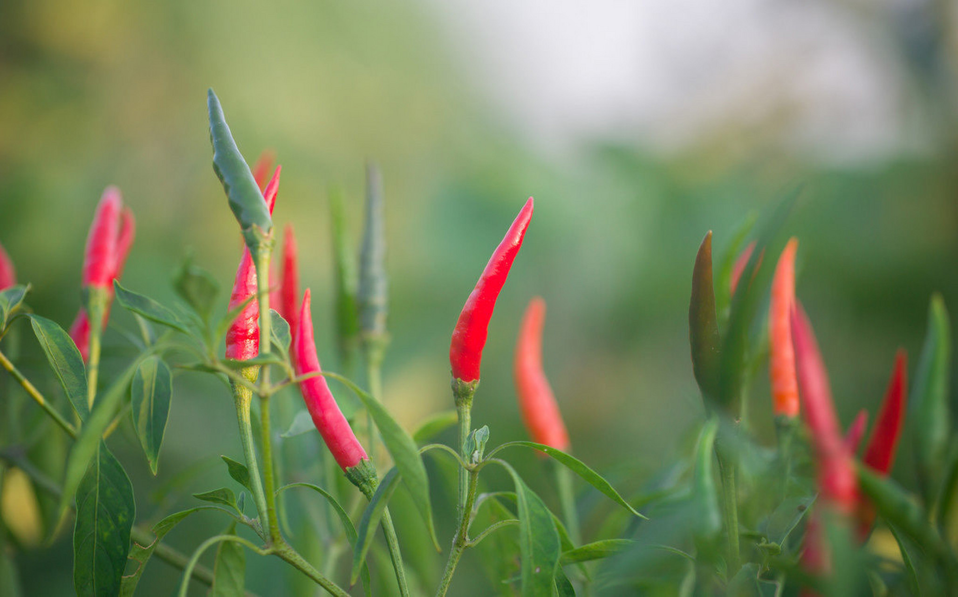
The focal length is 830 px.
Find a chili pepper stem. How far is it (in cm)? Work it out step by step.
Location: (248, 446)
Opposite edges: (242, 371), (263, 537)
Size in the image = sqrt((263 - 242)^2 + (537 - 371)^2) = 167 px
Real size: about 4.3 cm
Distance = focal length * real size / size in the image = 830 * 4.3 / 167 = 21.4 cm
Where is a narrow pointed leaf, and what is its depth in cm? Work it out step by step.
Location: (400, 454)
Opposite edges: (340, 376), (438, 548)
Size in the image = sqrt((438 - 340)^2 + (548 - 376)^2) = 198 px
Real size: about 4.5 cm
Distance = focal length * real size / size in the image = 830 * 4.5 / 198 = 18.9 cm
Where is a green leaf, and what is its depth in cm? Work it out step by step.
Location: (749, 306)
Opposite edges: (721, 406), (797, 187)
Size in the image = sqrt((797 - 721)^2 + (406 - 187)^2) = 232 px
Real size: about 5.6 cm
Distance = focal length * real size / size in the image = 830 * 5.6 / 232 = 20.0 cm
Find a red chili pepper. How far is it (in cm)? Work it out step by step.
Location: (822, 419)
Opposite edges: (795, 302), (845, 513)
Size in the image = sqrt((845 - 795)^2 + (513 - 302)^2) = 217 px
Real size: about 4.7 cm
Distance = focal length * real size / size in the image = 830 * 4.7 / 217 = 18.0 cm
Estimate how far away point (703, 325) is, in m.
0.21
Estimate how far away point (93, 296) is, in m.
0.29
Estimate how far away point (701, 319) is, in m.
0.21
